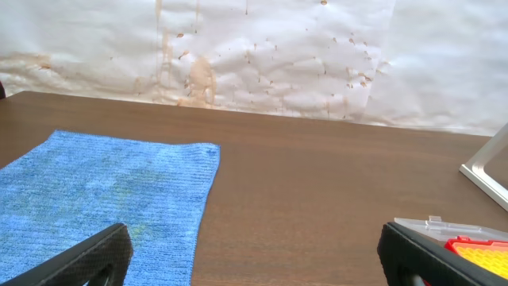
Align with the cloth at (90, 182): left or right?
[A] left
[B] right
A
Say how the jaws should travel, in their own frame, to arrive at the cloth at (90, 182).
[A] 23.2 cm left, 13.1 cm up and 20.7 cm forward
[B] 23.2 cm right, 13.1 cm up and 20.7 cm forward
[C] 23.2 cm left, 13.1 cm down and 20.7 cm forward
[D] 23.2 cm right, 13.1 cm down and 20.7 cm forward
C
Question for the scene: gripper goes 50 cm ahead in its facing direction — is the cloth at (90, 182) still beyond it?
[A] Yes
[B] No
B
